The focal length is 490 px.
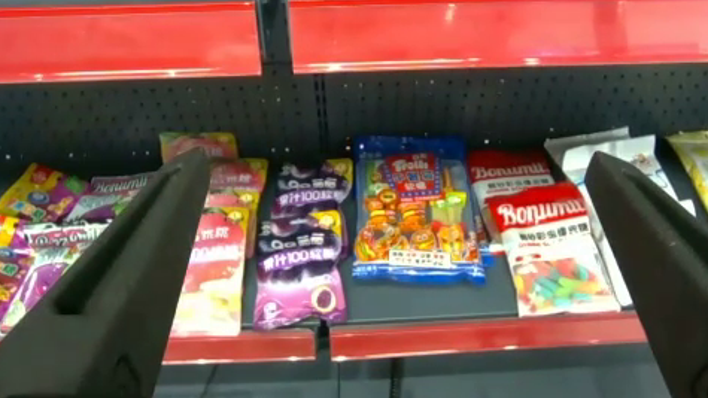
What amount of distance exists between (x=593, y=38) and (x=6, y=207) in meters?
0.767

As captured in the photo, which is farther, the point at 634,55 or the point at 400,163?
the point at 400,163

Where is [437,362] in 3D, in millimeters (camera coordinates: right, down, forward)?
(161, 312, 921)

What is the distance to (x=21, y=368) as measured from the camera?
0.221 feet

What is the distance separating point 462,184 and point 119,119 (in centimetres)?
49.5

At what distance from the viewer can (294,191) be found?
0.688 meters

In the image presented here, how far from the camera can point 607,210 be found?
0.114 meters

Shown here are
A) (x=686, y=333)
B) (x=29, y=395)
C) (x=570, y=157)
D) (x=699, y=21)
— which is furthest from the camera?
(x=570, y=157)

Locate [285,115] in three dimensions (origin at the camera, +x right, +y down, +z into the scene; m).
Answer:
(-0.097, -0.120, 0.701)

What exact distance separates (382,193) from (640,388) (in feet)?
2.219

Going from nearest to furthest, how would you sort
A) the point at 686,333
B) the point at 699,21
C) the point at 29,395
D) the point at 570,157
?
the point at 29,395, the point at 686,333, the point at 699,21, the point at 570,157

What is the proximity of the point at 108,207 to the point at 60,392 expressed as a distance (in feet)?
2.271

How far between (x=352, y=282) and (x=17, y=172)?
558 millimetres

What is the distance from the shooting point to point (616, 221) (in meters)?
0.110

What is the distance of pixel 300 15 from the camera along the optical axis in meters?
0.262

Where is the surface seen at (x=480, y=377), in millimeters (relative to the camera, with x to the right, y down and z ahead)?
(241, 338, 912)

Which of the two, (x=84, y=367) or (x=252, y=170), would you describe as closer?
(x=84, y=367)

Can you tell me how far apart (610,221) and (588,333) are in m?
0.562

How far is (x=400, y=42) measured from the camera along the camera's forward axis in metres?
0.268

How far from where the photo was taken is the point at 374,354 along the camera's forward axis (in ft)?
1.947

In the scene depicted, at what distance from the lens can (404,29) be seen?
0.869 ft

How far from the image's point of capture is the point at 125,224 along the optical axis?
0.094 meters

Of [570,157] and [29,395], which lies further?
[570,157]
